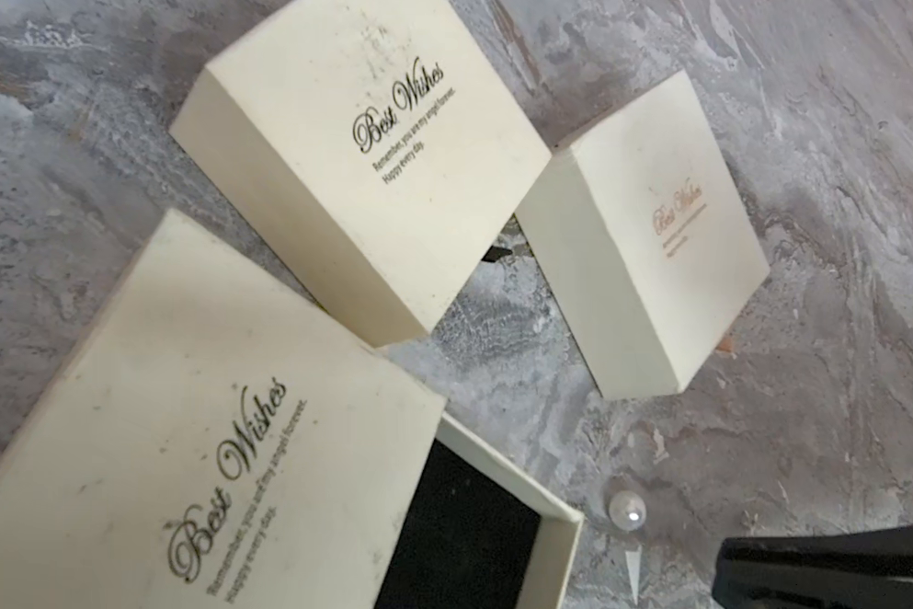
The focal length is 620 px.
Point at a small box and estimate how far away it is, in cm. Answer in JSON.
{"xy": [356, 128], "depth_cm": 15.6}
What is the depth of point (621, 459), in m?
0.244
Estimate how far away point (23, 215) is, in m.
0.142
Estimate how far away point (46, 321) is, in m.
0.141
